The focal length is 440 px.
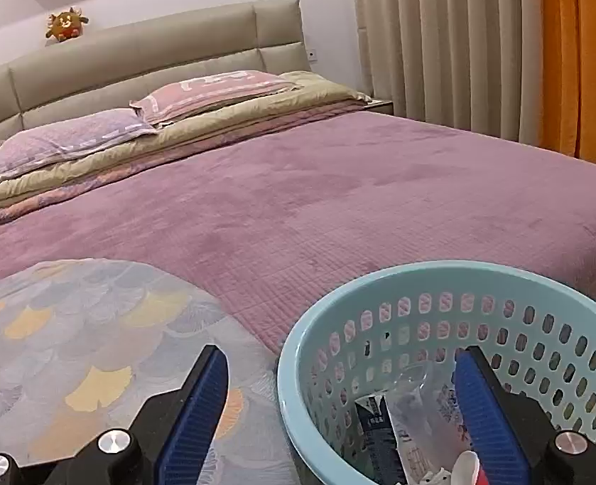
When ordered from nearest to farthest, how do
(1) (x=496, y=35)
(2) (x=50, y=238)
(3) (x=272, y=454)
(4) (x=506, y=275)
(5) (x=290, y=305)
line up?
(3) (x=272, y=454), (4) (x=506, y=275), (5) (x=290, y=305), (2) (x=50, y=238), (1) (x=496, y=35)

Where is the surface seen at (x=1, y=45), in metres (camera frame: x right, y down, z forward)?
(-1.573, -1.005, 1.720)

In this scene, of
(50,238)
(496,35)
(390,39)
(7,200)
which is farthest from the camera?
(390,39)

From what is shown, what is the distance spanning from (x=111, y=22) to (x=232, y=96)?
928mm

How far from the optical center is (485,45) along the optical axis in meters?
1.750

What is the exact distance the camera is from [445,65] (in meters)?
2.030

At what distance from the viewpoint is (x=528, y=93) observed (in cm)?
162.8

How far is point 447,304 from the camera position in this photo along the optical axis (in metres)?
0.394

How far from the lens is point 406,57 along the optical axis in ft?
7.365

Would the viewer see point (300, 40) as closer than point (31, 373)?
No

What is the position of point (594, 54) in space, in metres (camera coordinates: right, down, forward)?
(1.112, -0.736, 1.281)

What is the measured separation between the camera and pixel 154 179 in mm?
1438

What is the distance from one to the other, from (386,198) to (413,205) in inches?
3.08

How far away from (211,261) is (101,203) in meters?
0.674

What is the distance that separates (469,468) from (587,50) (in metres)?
1.669

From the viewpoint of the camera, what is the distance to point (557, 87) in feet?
4.965

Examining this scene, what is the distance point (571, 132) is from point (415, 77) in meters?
1.000

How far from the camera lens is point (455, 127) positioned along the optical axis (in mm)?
2120

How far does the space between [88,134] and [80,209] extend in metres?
0.414

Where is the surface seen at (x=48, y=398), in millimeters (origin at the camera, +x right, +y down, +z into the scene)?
(-197, 118, 286)

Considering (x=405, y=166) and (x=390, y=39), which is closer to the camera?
(x=405, y=166)

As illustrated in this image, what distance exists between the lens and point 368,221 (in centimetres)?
89.9

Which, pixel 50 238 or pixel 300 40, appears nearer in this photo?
pixel 50 238
